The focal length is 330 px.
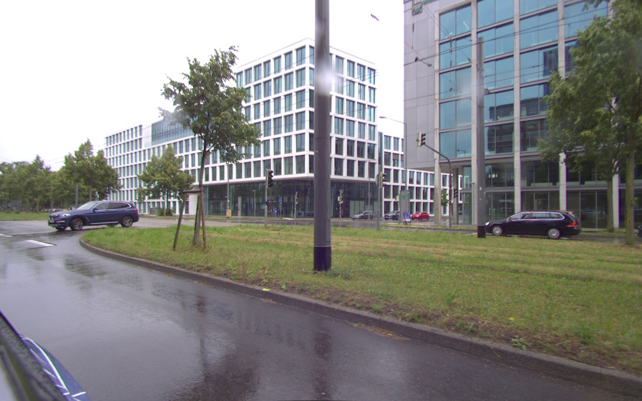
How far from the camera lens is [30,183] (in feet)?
211

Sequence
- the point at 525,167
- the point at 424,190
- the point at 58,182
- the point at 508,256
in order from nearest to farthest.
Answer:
the point at 508,256 < the point at 525,167 < the point at 58,182 < the point at 424,190

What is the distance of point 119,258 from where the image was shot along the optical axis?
8918 millimetres

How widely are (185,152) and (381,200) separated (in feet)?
149

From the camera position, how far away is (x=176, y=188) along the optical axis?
5377 cm

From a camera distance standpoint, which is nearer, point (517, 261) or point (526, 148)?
point (517, 261)

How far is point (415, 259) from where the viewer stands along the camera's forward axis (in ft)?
29.7

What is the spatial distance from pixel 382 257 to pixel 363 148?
5288 centimetres

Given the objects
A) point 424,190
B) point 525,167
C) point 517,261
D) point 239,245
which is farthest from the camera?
point 424,190

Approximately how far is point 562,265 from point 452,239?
23.7 feet

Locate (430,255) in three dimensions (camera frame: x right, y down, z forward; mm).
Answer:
(3458, 1636, 10041)

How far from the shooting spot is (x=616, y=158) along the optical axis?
20.8 meters

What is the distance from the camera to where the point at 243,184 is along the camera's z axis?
62.2m

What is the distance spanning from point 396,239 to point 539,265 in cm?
713

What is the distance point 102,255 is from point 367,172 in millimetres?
53625

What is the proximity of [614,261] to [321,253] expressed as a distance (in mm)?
7868

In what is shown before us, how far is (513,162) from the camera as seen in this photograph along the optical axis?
35.0 metres

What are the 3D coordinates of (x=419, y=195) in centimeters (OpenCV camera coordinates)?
(2428, -91, 7815)

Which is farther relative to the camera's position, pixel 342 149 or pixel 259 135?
pixel 342 149

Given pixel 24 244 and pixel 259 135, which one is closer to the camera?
pixel 259 135

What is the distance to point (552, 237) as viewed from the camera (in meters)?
17.0

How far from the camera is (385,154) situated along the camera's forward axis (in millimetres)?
70454

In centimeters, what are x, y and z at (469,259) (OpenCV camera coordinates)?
(424, 161, 923)
